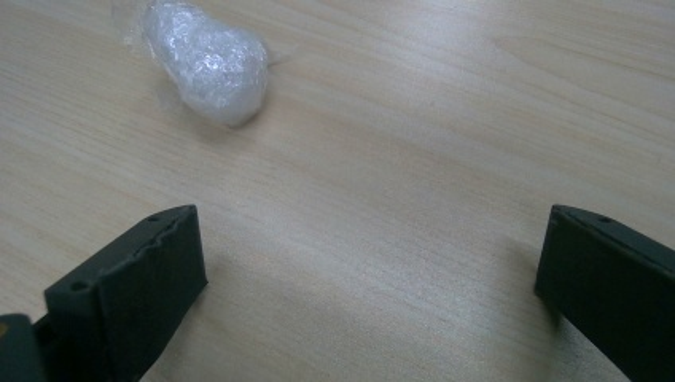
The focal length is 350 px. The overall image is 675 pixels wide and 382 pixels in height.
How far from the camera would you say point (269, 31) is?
14.7 cm

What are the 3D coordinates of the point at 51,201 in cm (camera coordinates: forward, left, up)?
(11.2, 9.3, -0.4)

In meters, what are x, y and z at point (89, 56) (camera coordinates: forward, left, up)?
(0.141, 0.101, 0.055)

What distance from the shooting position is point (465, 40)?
0.145 m

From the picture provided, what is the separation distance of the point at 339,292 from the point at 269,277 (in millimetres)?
21

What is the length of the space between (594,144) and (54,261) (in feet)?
0.597

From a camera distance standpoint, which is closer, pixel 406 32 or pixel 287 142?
pixel 287 142

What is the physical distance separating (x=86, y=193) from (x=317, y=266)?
3.17 inches

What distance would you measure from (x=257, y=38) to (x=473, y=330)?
114 mm

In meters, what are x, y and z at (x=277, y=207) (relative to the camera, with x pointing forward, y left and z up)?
(0.111, 0.019, -0.005)

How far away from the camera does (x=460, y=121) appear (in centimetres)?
12.6

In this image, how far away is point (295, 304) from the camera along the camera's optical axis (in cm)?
9.8

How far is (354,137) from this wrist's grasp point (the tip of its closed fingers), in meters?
0.028

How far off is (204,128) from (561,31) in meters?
0.153

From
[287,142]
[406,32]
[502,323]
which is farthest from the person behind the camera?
[406,32]

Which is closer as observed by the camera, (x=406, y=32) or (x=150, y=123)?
(x=150, y=123)

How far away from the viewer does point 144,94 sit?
13.2 centimetres

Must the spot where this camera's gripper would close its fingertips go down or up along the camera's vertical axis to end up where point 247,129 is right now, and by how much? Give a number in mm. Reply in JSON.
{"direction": "up", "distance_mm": 29}

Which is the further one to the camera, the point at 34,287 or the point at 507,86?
the point at 507,86

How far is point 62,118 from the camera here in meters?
0.127

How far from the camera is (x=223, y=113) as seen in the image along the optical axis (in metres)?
0.115

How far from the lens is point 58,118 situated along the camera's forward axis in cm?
12.7

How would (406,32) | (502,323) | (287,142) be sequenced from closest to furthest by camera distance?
(502,323) < (287,142) < (406,32)

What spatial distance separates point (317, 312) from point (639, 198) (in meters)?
0.111

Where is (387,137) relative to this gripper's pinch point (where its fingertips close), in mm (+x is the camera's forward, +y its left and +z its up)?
(11, -9, 25)

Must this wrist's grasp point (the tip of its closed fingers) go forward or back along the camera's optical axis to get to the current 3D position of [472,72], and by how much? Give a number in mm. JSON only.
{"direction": "forward", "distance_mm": 25}

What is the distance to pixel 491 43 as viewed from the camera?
0.473ft
